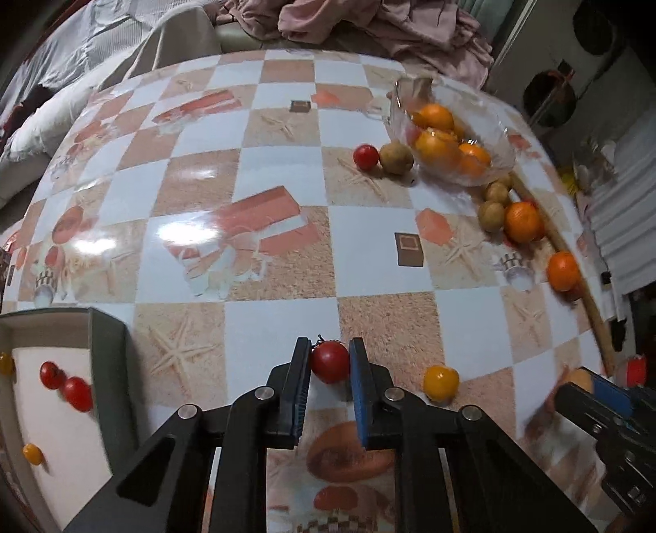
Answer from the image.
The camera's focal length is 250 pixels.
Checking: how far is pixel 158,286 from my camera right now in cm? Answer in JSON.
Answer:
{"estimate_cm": 13.4}
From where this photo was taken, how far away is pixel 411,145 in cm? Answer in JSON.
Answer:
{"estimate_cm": 17.5}
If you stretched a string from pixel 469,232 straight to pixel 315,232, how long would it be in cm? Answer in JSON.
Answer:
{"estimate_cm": 12.5}
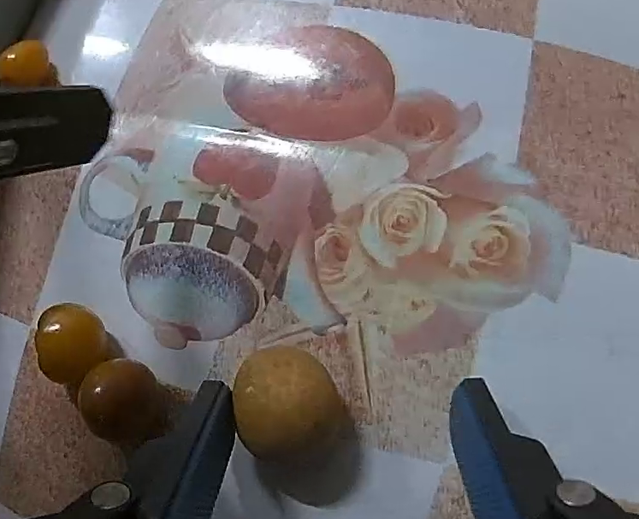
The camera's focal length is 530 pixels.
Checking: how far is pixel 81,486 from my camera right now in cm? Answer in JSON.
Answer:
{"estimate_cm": 13.6}
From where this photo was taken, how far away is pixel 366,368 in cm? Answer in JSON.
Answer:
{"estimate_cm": 13.0}
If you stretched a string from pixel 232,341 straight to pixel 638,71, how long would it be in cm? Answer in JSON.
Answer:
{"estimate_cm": 14.8}
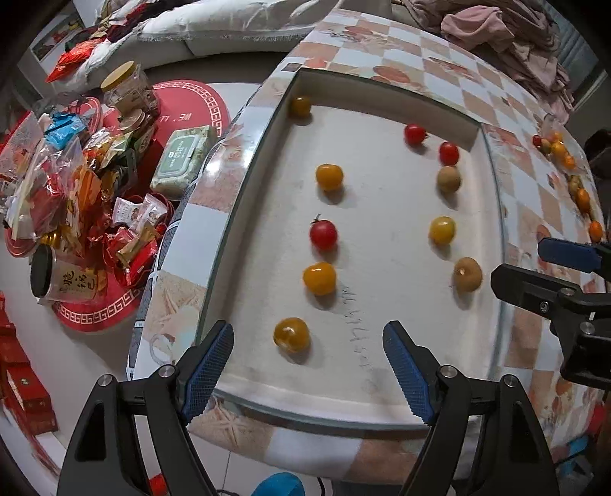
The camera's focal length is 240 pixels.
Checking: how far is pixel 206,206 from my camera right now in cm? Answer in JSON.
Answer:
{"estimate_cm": 18.4}
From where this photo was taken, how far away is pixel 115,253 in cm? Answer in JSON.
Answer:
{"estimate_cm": 32.0}
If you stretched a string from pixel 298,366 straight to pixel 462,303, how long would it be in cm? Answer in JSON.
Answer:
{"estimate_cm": 14.1}
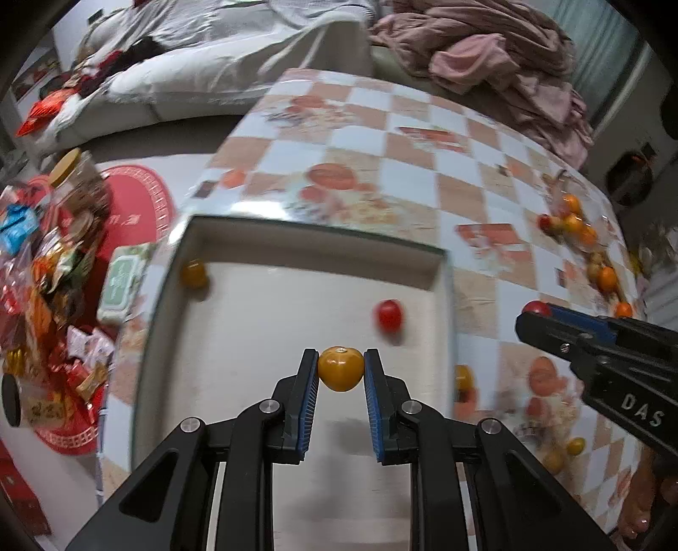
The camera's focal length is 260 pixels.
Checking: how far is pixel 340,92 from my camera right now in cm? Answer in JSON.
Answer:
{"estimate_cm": 33.3}
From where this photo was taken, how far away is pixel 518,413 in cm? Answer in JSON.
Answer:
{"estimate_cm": 17.9}
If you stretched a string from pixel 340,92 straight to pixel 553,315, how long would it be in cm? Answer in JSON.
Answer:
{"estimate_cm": 41.5}
